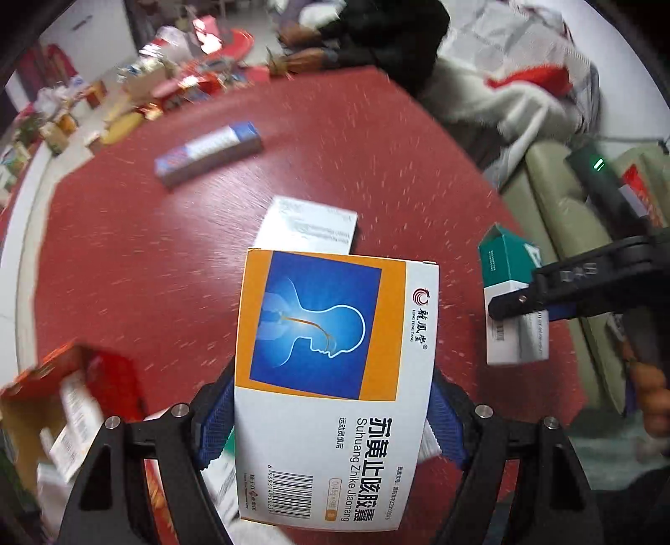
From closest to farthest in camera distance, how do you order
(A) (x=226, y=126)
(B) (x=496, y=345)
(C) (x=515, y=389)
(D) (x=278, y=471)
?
(D) (x=278, y=471) → (B) (x=496, y=345) → (C) (x=515, y=389) → (A) (x=226, y=126)

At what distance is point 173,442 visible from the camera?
0.055 metres

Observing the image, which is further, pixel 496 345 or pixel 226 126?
pixel 226 126

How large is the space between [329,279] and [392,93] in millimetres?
548

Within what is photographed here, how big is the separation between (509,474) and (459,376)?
0.180m

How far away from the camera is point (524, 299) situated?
15.8 centimetres

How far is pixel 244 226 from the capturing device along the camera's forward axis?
0.954ft

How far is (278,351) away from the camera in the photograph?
9.3 cm

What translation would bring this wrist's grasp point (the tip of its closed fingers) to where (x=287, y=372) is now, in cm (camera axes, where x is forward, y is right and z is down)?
(-3.9, -1.6, -0.4)

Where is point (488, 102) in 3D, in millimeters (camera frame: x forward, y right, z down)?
(626, 581, -690)

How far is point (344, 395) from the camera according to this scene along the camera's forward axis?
9.1 cm

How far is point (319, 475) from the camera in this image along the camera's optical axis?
8.6 centimetres

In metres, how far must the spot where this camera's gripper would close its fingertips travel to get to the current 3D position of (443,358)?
0.187

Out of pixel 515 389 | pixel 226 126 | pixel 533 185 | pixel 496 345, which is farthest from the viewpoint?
pixel 533 185

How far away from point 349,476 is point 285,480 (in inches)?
1.06

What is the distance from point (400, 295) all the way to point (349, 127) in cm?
38.4

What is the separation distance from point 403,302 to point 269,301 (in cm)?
5.1

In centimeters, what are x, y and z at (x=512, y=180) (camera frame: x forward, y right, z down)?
(70.5, 65.8, -39.4)

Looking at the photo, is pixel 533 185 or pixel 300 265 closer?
pixel 300 265

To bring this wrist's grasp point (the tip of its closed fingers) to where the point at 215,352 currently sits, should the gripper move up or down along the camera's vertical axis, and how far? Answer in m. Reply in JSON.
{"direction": "down", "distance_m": 0.030}

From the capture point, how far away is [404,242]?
0.998ft

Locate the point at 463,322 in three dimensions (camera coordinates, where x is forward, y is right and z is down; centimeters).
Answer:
(27.8, 15.9, 4.0)

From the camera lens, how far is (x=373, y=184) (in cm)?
33.0

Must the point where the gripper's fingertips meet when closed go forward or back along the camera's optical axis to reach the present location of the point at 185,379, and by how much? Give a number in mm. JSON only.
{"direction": "forward", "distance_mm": 98}

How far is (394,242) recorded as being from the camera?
30.2cm

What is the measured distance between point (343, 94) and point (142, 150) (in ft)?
1.323

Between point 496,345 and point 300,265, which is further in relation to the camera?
point 496,345
